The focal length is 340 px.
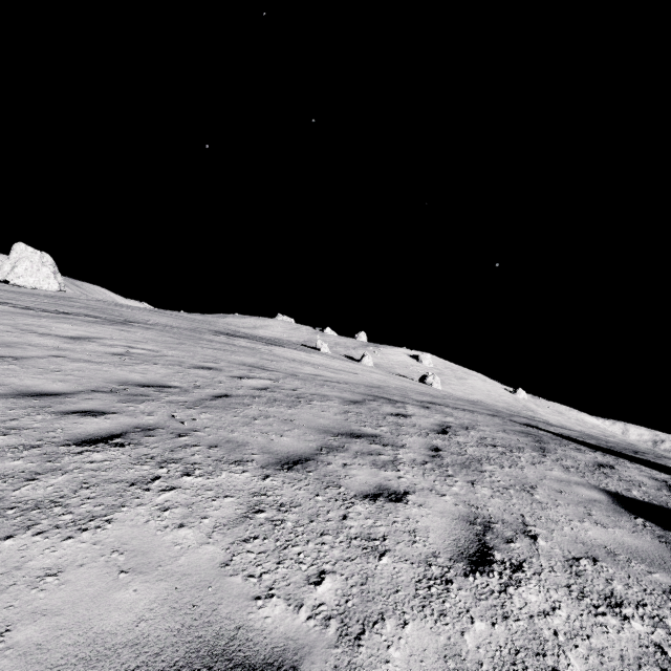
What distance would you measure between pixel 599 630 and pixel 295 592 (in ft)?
7.07

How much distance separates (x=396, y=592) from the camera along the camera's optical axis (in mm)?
2375

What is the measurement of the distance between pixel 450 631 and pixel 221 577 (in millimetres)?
1528

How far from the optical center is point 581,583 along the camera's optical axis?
2.80 meters

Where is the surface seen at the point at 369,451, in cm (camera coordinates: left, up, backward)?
(-50, -171, -496)

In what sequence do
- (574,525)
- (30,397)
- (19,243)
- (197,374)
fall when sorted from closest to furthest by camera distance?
(574,525) → (30,397) → (197,374) → (19,243)

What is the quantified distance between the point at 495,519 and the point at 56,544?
3.90 m

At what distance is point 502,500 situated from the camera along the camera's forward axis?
163 inches

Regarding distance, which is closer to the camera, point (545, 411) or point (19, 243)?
point (19, 243)

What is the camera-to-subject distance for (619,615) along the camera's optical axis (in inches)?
99.2

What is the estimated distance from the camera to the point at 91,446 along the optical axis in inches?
144

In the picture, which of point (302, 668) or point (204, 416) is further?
point (204, 416)

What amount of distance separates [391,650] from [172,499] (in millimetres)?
2060

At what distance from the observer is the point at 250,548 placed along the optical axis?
254 centimetres

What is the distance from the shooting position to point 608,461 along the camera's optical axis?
7219mm

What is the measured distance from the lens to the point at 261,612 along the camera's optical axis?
6.73 ft

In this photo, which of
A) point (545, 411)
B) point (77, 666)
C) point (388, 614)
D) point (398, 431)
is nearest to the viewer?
point (77, 666)

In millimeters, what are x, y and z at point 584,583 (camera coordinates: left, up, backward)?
(-2080, -2071, -2803)

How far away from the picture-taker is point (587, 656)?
214cm

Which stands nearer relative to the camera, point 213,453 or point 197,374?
point 213,453

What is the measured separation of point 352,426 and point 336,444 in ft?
3.73

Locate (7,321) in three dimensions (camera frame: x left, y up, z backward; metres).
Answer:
(9.96, 0.43, -10.20)

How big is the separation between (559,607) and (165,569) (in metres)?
2.85
